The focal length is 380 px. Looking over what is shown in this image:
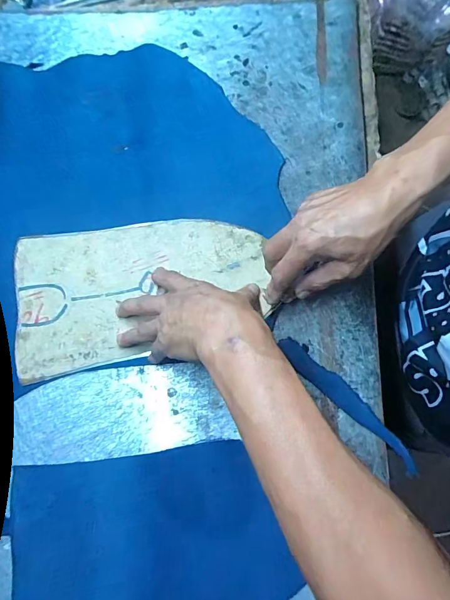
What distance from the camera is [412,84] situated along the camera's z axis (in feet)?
5.061

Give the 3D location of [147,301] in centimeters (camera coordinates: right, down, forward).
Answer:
(-7.7, 0.2, 37.8)

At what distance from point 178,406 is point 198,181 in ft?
0.870

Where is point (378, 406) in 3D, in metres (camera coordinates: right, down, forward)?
(0.153, 0.106, 0.382)

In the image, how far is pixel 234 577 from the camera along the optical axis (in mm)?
343

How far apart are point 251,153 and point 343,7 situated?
0.249 metres

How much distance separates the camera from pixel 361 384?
1.277ft

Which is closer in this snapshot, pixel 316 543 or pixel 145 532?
pixel 316 543

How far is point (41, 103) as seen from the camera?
0.501 meters

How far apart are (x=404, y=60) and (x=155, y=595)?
1881mm

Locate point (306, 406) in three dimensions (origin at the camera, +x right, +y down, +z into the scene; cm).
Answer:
(5.1, 6.7, 24.0)

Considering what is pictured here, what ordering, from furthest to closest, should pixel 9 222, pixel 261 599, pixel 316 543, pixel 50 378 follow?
1. pixel 9 222
2. pixel 50 378
3. pixel 261 599
4. pixel 316 543

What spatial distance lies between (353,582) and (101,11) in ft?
2.339

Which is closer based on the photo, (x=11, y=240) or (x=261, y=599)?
(x=261, y=599)

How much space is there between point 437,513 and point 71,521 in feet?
4.124

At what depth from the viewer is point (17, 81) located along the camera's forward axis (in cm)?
51.8

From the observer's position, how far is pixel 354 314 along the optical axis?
0.410 m

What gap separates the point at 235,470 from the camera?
1.226ft

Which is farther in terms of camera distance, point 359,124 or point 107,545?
point 359,124

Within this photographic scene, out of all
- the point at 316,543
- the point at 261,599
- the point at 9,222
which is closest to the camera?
the point at 316,543

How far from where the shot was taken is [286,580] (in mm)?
341

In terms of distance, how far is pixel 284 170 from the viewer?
46.5 centimetres

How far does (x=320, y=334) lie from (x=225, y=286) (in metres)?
0.115
